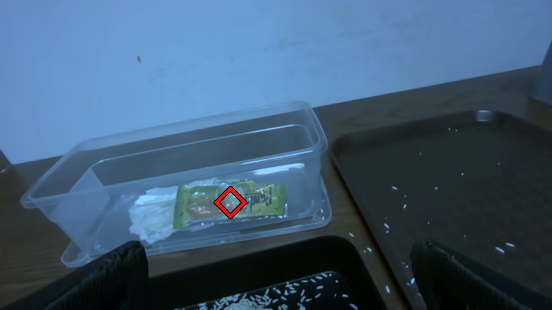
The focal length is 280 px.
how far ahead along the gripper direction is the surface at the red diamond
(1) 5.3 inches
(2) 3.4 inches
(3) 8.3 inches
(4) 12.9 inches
3
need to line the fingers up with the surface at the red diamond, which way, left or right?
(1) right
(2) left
2
